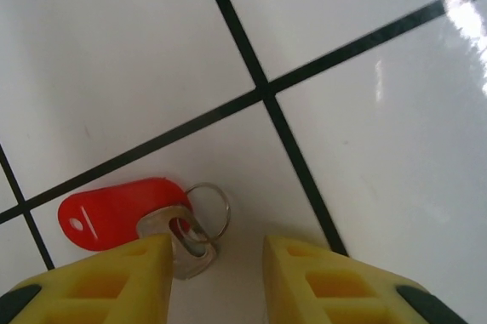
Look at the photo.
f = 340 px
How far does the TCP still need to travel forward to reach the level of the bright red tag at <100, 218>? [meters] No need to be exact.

0.02

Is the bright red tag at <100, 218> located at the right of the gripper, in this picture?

No.

